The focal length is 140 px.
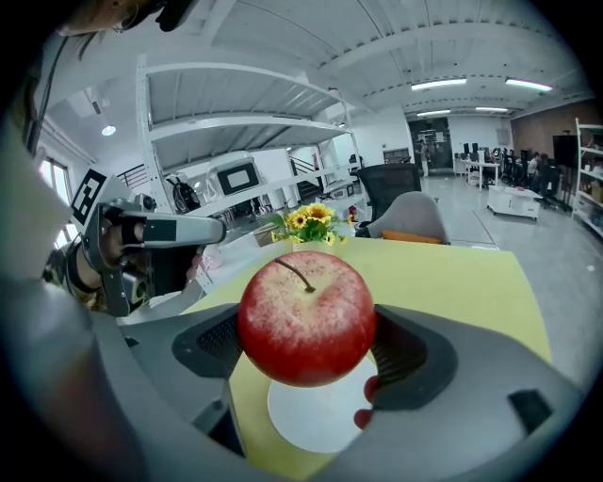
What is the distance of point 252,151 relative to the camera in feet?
4.241

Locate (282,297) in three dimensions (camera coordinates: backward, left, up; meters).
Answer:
(-0.065, 0.011, -0.030)

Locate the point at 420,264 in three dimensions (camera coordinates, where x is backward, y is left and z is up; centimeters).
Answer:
(-29.2, -28.5, -6.8)

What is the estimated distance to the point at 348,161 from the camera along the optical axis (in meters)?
5.110

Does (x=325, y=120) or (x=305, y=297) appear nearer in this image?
(x=305, y=297)

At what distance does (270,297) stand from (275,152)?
497.2cm

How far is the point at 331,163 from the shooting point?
199.4 centimetres

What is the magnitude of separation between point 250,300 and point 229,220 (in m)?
5.331

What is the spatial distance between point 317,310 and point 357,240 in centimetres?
45.9

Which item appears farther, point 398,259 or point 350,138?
point 350,138

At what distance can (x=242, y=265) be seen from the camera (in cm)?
75.4

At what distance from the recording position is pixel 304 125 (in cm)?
96.2

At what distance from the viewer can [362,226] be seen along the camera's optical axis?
5.675 ft

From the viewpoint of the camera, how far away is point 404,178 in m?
0.784

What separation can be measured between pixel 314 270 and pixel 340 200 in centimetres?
171.1

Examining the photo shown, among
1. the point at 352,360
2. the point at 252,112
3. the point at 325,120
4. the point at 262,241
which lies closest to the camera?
the point at 352,360

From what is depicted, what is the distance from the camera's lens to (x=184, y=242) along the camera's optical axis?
0.109m

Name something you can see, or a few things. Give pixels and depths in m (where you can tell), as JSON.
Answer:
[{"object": "apple", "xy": [306, 316], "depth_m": 0.058}, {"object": "white plate", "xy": [320, 416]}]
